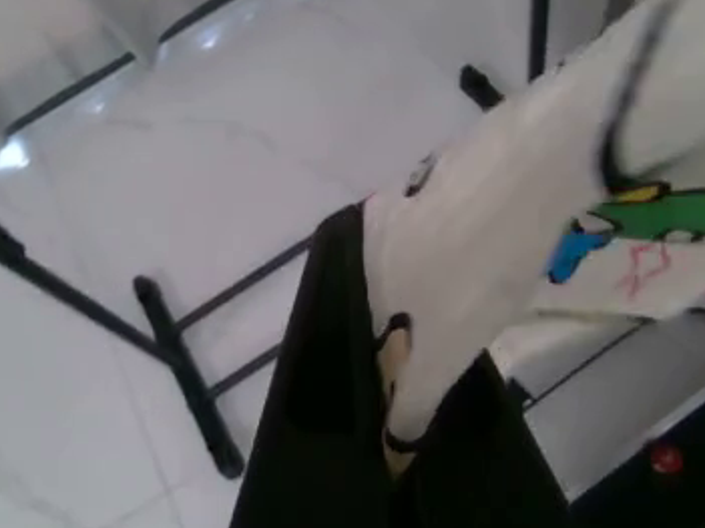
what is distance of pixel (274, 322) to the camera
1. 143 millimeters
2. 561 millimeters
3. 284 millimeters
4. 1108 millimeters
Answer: 4
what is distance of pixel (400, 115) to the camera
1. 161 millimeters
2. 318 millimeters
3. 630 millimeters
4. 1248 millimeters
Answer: 4
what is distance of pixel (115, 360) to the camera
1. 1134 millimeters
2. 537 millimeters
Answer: 1
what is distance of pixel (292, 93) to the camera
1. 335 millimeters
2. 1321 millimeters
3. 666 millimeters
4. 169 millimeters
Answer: 2
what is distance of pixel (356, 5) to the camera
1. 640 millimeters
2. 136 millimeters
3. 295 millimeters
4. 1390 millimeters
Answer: 4
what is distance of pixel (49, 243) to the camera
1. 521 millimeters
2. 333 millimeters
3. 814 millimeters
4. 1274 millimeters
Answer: 4
